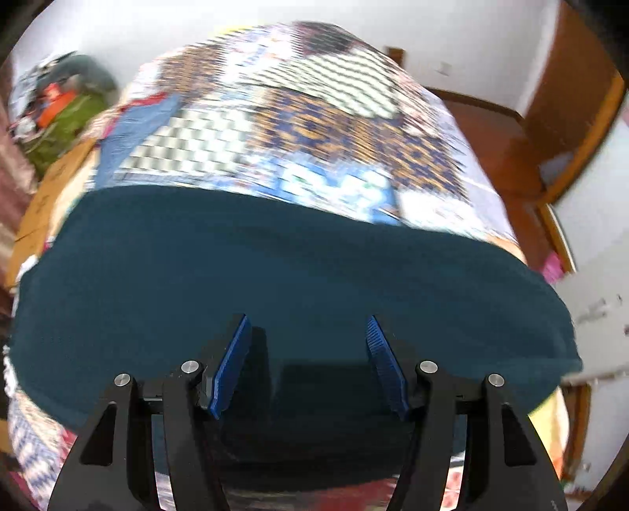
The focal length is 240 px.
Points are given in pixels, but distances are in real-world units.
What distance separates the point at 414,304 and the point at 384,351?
0.224 ft

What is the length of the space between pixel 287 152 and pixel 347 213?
99 mm

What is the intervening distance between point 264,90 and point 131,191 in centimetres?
21.6

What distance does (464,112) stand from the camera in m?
1.131

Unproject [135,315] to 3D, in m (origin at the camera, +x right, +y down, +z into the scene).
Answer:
(-0.111, 0.035, 0.125)

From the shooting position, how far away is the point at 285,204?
0.177 metres

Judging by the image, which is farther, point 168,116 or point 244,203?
point 168,116

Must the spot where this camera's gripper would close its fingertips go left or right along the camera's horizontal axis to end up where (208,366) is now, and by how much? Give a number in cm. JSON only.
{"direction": "left", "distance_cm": 3.4}

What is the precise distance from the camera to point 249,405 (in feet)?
0.350

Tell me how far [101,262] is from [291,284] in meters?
0.155

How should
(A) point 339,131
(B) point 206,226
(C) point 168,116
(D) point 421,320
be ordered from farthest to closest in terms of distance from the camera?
(C) point 168,116 > (A) point 339,131 > (B) point 206,226 > (D) point 421,320

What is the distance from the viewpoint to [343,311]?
137 millimetres

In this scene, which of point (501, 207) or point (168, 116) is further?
point (168, 116)

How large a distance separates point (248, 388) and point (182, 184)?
0.737 feet

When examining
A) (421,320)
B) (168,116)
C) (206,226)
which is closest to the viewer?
(421,320)

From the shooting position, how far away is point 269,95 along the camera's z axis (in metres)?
0.264

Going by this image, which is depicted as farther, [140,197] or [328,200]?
[328,200]

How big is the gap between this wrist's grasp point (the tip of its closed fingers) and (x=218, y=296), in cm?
5.6

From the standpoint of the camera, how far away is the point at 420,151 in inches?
10.99

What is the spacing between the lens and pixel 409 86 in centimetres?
31.6

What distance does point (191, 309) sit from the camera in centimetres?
13.1

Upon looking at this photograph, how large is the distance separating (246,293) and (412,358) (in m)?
0.097

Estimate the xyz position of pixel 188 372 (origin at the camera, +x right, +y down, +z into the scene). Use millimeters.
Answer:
(-39, 36, 67)

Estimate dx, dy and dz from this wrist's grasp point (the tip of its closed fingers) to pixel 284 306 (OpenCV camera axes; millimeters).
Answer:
(-14, -10, 7)

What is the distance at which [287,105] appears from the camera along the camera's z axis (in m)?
0.263

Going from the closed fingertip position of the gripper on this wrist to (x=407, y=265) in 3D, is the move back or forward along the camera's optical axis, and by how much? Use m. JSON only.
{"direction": "forward", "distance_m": 0.028}

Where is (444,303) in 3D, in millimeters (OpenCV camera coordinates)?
(93, 29, 144)
